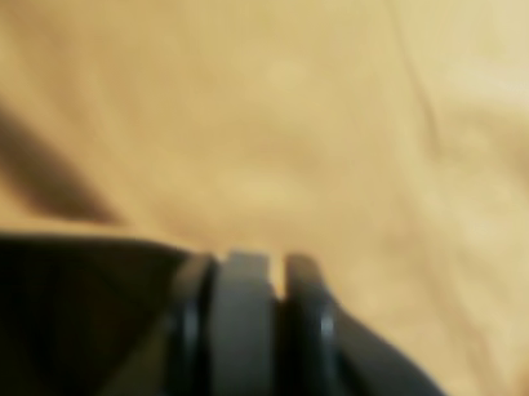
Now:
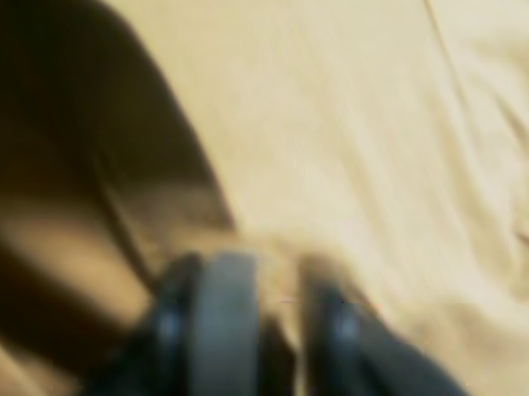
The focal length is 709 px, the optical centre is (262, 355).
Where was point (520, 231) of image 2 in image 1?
out of view
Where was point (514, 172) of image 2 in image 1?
out of view
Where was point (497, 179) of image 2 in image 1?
out of view
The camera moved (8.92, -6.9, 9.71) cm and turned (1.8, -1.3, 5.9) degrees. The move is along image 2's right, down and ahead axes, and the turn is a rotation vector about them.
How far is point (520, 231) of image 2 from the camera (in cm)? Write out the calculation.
Match in image 1: out of view, so can't triangulate
Depth by eye ≈ 25.4 cm
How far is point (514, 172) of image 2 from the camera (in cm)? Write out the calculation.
Match in image 1: out of view, so can't triangulate
Depth by eye ≈ 25.6 cm
